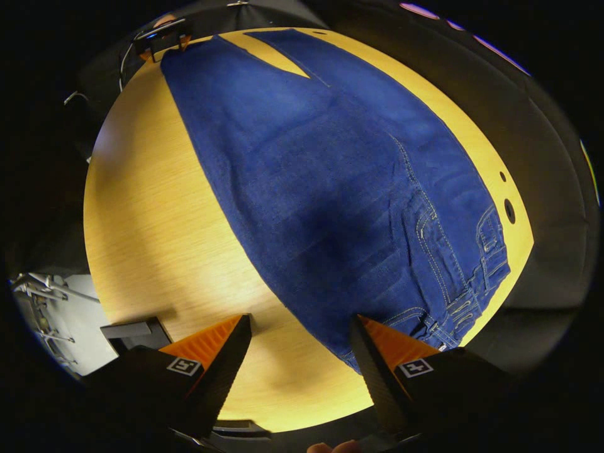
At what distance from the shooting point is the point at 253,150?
0.152 metres

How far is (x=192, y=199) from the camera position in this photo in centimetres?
14.1

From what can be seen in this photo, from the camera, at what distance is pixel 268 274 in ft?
0.456

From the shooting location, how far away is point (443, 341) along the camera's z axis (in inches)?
5.47

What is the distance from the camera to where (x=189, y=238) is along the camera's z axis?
5.40 inches

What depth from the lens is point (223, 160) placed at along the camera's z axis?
0.144 metres

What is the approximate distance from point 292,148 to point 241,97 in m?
0.089

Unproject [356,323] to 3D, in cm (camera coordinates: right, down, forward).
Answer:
(3.9, 7.8, 12.4)

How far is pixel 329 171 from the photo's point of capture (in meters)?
0.157

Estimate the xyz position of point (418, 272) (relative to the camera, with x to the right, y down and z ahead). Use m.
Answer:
(0.105, 0.046, 0.155)

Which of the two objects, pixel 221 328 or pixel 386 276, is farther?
pixel 386 276

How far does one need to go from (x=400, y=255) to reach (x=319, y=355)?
12.2 centimetres

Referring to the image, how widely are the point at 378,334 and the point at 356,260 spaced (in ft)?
0.220

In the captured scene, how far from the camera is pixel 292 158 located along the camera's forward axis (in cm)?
15.5

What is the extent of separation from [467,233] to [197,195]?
27.4cm

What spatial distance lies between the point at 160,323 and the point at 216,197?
132 mm

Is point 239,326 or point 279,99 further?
point 279,99

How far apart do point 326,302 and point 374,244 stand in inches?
2.53

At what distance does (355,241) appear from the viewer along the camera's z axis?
15.3 cm

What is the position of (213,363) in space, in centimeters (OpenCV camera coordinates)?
(-4.1, 7.3, 6.7)
